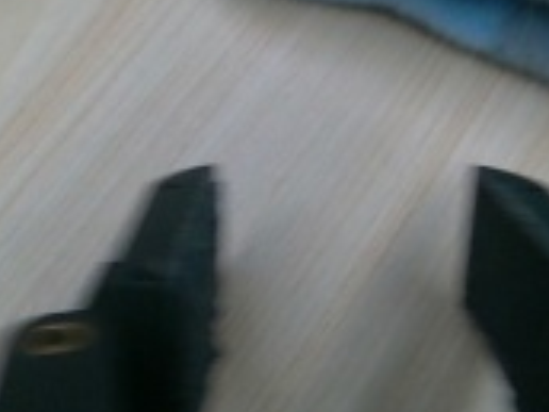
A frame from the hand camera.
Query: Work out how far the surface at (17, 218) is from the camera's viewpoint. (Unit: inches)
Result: It's about 4.7 inches away.
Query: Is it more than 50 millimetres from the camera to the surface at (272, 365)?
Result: Yes.
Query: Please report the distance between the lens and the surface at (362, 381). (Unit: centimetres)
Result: It's about 10.8 centimetres away.
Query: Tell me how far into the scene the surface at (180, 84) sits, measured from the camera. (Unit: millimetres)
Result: Close to 131 millimetres.
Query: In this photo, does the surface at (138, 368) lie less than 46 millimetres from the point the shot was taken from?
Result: No.
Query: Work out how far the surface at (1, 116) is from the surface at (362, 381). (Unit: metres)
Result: Looks like 0.081 metres.
